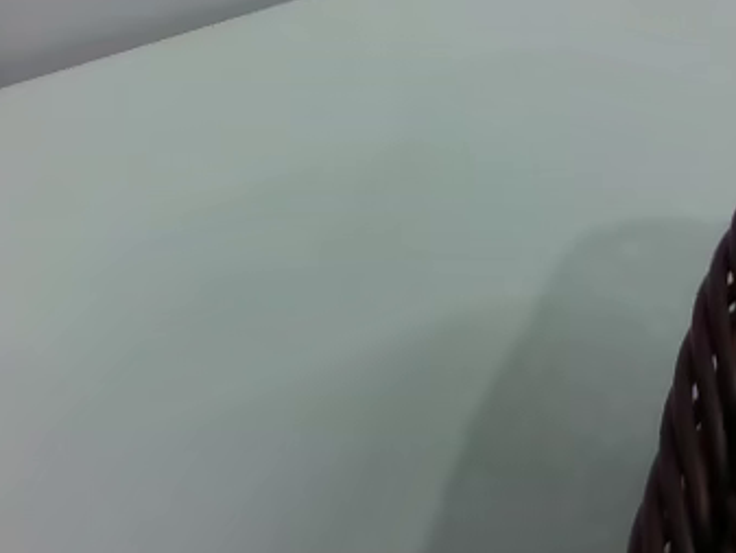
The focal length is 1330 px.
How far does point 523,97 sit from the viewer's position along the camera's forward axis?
0.414 m

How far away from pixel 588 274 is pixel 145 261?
12.2cm

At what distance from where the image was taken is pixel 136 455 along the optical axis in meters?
0.329

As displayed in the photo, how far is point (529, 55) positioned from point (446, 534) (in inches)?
6.72

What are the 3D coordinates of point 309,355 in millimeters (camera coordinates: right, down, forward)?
(-15, 21, 349)

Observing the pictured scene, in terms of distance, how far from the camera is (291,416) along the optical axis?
33.9 cm

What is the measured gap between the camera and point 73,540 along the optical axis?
315mm

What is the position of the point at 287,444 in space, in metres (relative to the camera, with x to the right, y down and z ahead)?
(-0.020, 0.042, 0.334)

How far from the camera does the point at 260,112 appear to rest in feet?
1.316

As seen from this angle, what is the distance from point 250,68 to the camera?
41.4 centimetres

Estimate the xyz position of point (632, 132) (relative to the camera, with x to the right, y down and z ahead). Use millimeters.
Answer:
(79, -44, 408)

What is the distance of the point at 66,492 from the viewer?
1.056 ft

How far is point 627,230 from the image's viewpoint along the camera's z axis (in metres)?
0.383

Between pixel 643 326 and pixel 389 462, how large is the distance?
82mm

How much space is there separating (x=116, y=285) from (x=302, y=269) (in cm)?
5.1

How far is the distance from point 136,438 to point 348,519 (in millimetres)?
57

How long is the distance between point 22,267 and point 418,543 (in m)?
0.131

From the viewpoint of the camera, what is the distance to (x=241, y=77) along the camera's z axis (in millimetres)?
412
